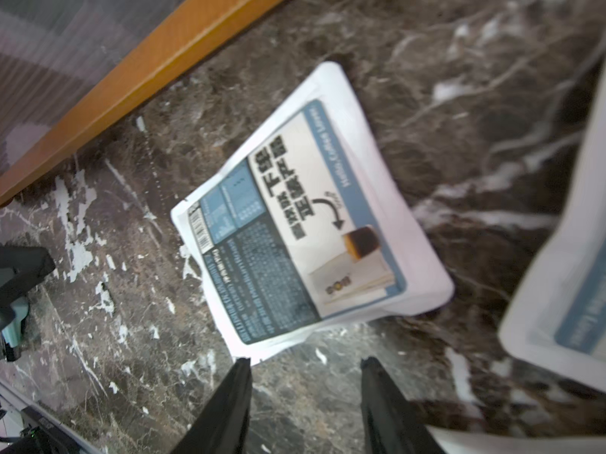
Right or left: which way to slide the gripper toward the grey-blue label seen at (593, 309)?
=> Easy: right.
